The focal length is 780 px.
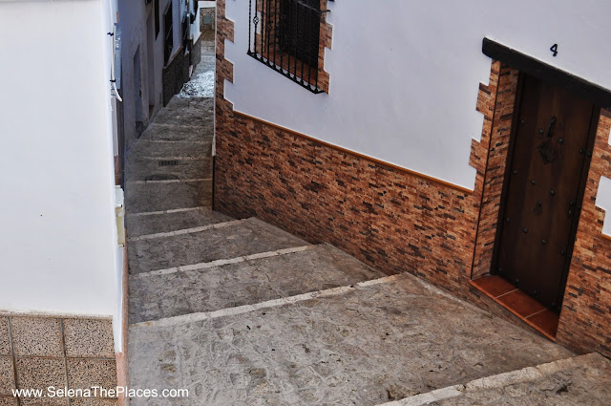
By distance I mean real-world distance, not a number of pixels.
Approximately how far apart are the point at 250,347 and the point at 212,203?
5.70 m

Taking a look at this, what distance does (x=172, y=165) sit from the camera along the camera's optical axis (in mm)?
14531

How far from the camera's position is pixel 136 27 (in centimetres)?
1572

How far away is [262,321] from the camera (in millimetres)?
7184

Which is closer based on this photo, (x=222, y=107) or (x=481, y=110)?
(x=481, y=110)

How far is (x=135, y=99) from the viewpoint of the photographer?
16.0 metres

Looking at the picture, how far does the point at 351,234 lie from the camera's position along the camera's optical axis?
361 inches

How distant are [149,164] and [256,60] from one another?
490 cm

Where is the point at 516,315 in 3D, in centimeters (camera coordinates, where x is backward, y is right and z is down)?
(-736, 199, 106)

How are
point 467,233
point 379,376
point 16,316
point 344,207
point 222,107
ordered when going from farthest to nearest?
point 222,107 → point 344,207 → point 467,233 → point 379,376 → point 16,316

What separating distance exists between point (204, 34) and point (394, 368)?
22.9m

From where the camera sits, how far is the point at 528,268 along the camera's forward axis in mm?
7637

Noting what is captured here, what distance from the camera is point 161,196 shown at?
1293cm

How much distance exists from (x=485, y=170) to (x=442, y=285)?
1.39 m

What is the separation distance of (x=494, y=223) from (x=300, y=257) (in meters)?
2.38

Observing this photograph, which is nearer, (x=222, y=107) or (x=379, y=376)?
(x=379, y=376)

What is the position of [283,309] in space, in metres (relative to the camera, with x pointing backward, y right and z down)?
(-7.46, -0.22, 1.02)

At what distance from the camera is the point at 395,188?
8.41 meters

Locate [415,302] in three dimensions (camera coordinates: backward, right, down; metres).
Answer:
(-7.80, 1.10, 0.99)

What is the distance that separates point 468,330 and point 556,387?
1.20 metres

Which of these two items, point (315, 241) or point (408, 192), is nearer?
point (408, 192)

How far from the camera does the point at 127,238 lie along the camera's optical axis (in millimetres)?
9914

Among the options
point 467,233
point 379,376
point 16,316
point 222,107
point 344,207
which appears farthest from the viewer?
point 222,107
